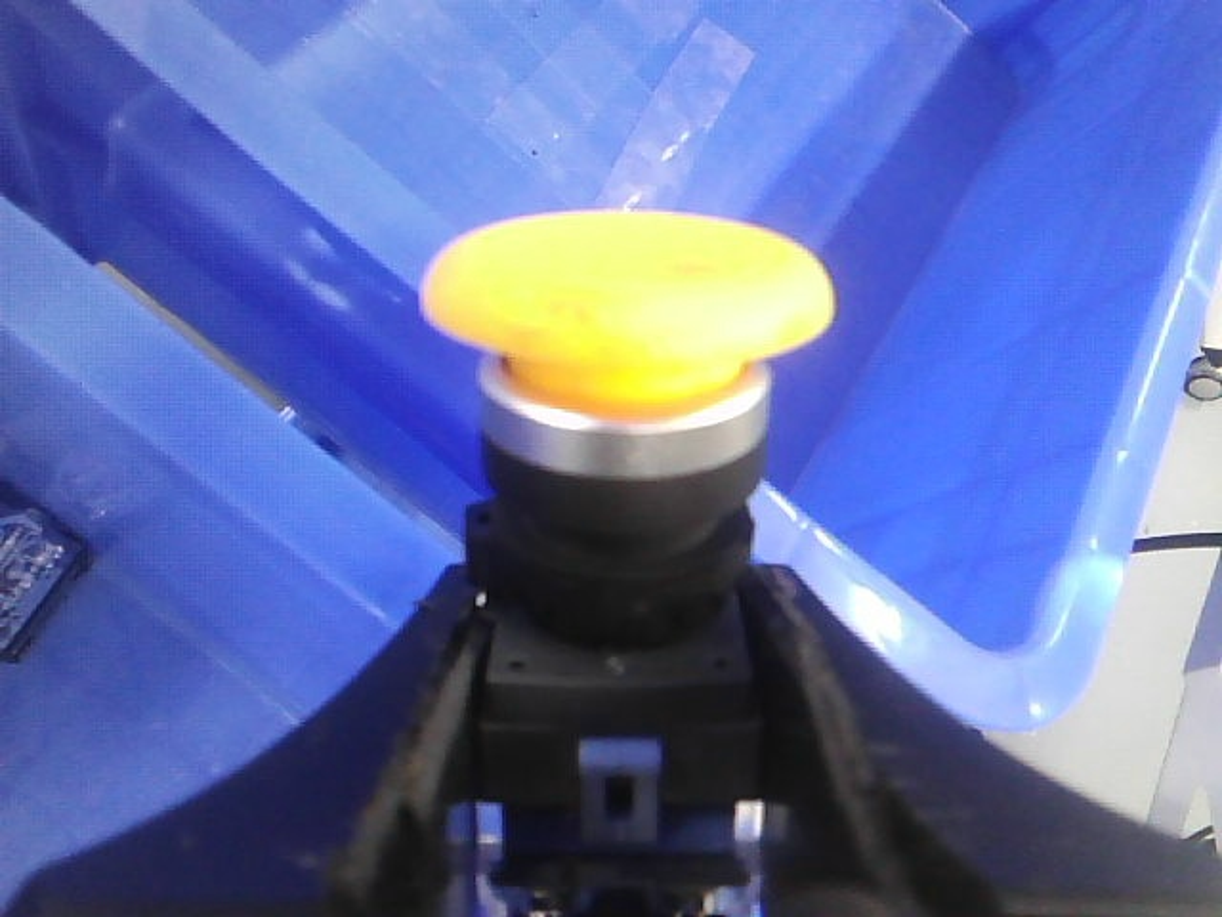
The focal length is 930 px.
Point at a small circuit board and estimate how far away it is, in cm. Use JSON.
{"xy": [41, 554], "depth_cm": 23.7}
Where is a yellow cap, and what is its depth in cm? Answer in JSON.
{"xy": [621, 314], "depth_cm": 8.5}
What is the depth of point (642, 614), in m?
0.097
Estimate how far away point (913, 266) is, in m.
0.426
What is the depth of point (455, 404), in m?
0.177
